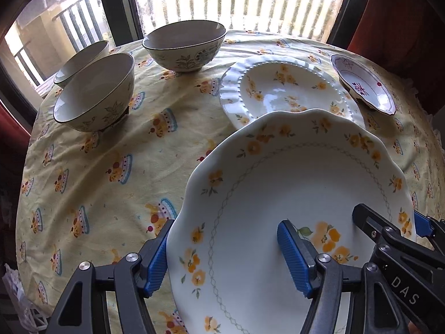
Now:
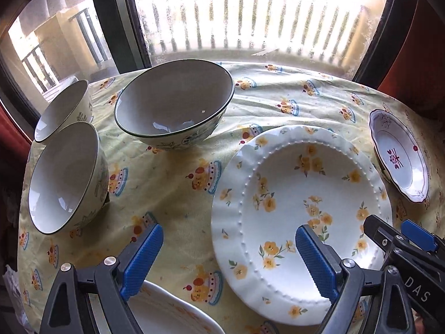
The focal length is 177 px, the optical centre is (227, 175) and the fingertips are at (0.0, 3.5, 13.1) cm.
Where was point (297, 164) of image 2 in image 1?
[275, 77]
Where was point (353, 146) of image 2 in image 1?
[316, 67]
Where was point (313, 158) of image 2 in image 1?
[287, 74]
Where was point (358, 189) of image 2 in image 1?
[325, 94]
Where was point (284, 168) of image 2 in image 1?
[266, 78]
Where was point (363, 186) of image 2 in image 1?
[329, 92]
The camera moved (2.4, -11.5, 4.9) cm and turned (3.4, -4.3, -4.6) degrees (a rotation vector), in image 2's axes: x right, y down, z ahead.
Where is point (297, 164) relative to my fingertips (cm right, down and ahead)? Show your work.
Same point in image 1: (275, 77)
Lens distortion: too large to triangulate
Estimated depth ≈ 18.2 cm
Right of the camera ≈ 7.5 cm
Down from the camera ≈ -1.2 cm
Offset = (right, down, depth) - fingertips = (7.5, -1.2, 18.2) - (0.0, 3.5, 13.1) = (7.5, -4.7, 5.1) cm
Between the fingers? no
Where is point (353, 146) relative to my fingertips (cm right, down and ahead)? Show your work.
Same point in image 1: (316, 67)
Lens distortion: too large to triangulate
Estimated depth ≈ 17.2 cm
Right of the camera ≈ 15.1 cm
Down from the camera ≈ -3.6 cm
Offset = (right, down, depth) - fingertips = (15.1, -3.6, 17.2) - (0.0, 3.5, 13.1) = (15.1, -7.1, 4.1) cm
Between the fingers? no
